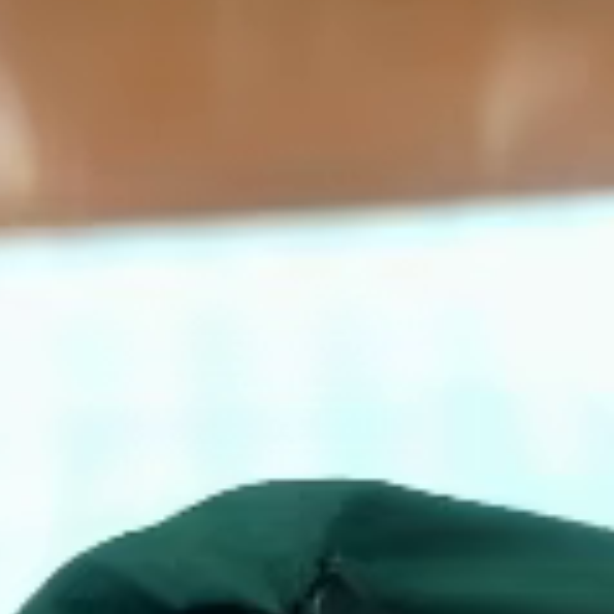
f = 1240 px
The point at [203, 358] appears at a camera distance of seven hundred two millimetres.
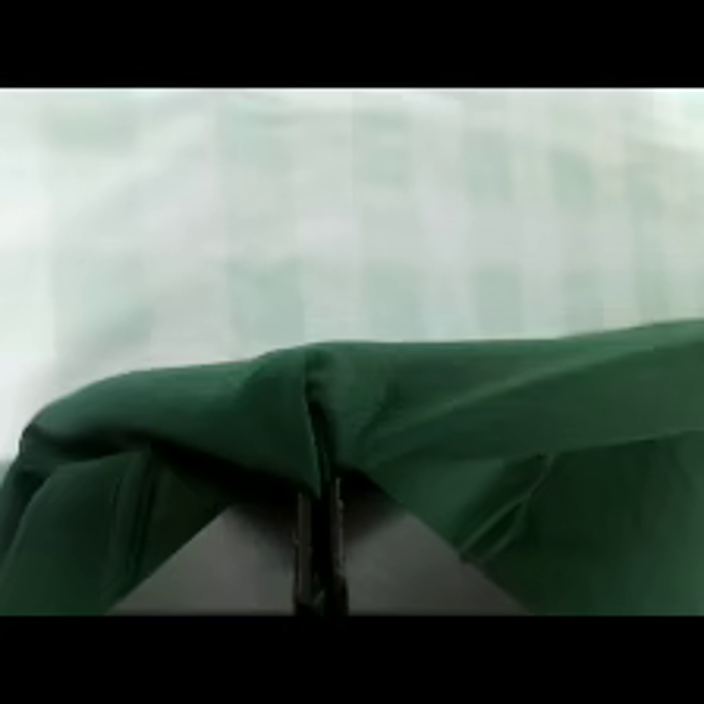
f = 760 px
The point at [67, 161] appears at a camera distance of three hundred eleven millimetres.
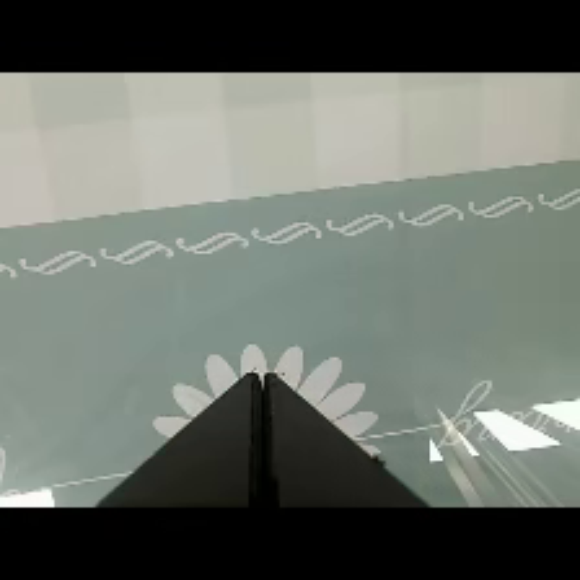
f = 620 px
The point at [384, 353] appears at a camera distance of three hundred twenty-one millimetres.
